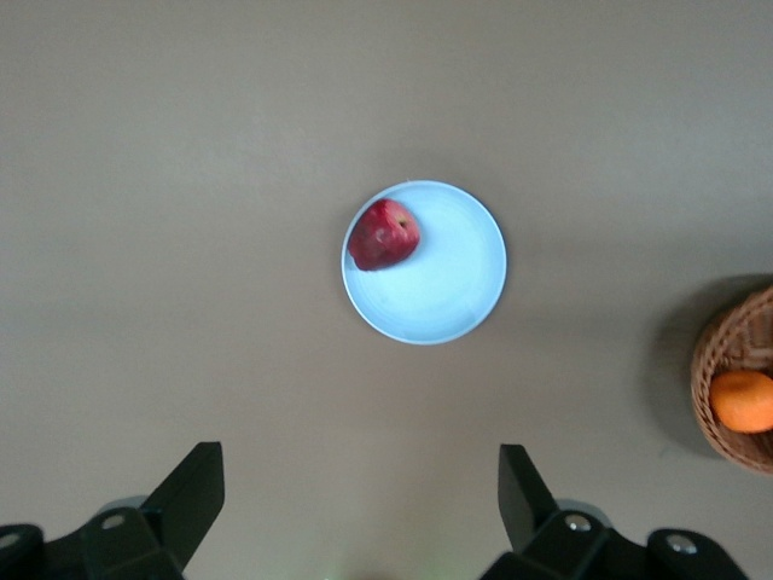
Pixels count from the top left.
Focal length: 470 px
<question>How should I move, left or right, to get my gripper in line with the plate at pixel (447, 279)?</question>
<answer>Right.</answer>
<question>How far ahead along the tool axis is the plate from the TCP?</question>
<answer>43.0 cm.</answer>
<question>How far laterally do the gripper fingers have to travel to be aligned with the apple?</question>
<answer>Right by 0.5 cm.</answer>
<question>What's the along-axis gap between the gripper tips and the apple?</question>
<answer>37.0 cm.</answer>
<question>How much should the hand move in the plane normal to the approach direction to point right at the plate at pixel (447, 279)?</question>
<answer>Right by 8.1 cm; up by 4.4 cm.</answer>
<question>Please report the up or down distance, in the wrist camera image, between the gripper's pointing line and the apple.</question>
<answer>Up by 9.6 cm.</answer>
